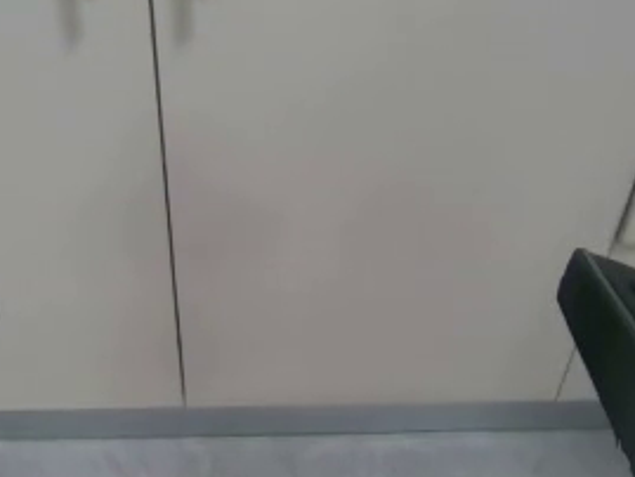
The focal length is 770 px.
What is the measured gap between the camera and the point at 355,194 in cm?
69.9

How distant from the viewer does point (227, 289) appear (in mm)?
746

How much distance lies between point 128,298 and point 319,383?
0.781ft

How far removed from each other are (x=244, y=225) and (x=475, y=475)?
0.457 metres

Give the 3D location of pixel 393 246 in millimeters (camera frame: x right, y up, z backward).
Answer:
(70, -9, -738)

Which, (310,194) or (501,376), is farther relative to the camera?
(501,376)

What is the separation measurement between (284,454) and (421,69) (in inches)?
20.27

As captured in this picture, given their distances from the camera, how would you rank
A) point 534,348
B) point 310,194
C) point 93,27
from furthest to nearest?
point 534,348 > point 310,194 > point 93,27

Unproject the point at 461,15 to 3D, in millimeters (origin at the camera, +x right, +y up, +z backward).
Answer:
(107, 168, -612)

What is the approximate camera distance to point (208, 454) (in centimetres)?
92.4

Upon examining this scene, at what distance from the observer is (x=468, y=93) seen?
653mm

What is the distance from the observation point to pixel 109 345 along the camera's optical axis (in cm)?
76.9

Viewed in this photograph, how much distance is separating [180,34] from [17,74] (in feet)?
0.433

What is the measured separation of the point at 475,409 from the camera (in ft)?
3.175

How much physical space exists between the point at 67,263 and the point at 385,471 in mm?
472

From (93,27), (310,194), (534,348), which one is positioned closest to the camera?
(93,27)

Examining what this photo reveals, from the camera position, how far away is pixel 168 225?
69.3 centimetres

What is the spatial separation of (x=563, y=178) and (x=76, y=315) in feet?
1.556

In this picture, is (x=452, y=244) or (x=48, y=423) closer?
(x=452, y=244)

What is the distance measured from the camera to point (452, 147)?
68.1 centimetres

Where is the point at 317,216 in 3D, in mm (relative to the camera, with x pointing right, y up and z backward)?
(-1, 20, -706)

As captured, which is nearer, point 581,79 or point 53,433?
point 581,79

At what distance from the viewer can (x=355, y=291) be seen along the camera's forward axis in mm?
766
